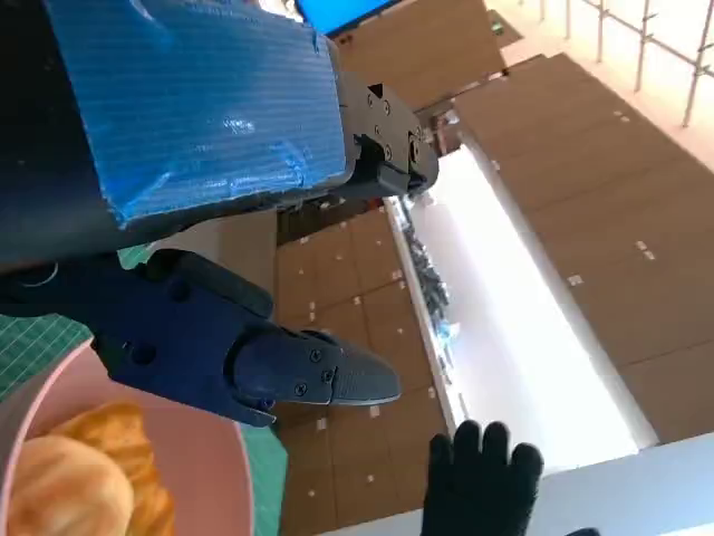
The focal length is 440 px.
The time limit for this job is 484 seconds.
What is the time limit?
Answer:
The time limit is 484 seconds.
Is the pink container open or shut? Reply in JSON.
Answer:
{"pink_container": "open"}
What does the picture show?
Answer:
A dark robot gripper with blue tape on it is seen near a pink container of bread, with brown cabinets and a bright white surface in the background.
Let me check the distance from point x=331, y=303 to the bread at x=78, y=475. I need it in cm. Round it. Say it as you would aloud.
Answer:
two hundred twenty-eight centimetres
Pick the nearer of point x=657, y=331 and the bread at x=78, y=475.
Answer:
the bread at x=78, y=475
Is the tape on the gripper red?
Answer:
No, it's blue.
